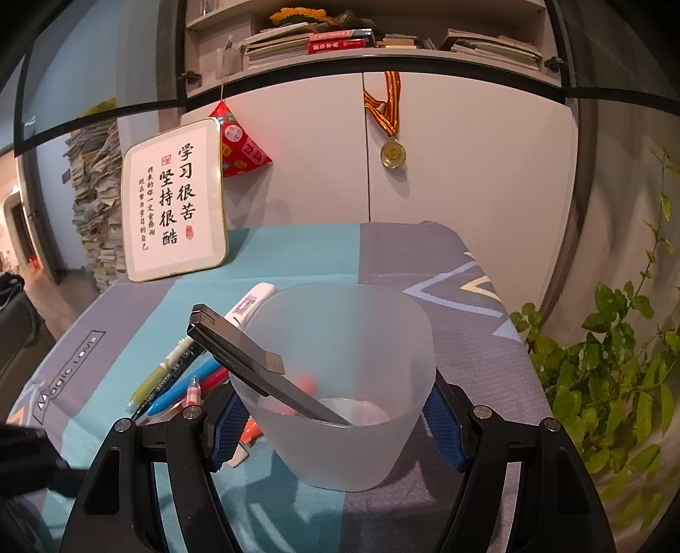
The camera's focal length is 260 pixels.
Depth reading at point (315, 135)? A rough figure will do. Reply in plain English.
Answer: Maybe 20 inches.
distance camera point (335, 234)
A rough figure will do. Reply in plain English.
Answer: Depth: 16 inches.
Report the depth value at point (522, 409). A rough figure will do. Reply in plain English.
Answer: Estimated at 6 inches.
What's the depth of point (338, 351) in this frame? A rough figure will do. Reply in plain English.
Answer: Maybe 5 inches.
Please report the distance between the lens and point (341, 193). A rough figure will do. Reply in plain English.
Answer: Roughly 23 inches.
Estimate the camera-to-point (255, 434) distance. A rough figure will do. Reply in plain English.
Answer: I'd say 6 inches.
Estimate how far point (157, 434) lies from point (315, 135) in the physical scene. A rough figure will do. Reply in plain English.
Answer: About 24 inches, straight-line.
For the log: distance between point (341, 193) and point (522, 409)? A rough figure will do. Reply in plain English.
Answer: Somewhere around 22 inches.
